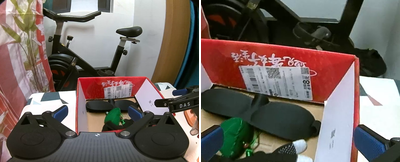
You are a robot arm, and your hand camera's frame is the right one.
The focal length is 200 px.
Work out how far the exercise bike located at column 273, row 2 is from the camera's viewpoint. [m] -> The camera is 0.798 m from the exercise bike located at column 273, row 2.
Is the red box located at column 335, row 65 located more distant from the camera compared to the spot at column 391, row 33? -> No.
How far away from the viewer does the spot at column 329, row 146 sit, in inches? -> 10.2 in.
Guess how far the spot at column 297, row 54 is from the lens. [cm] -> The depth is 31.3 cm.
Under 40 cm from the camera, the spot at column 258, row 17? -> No.
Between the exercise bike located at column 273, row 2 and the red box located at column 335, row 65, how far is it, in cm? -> 59.8 cm or so.
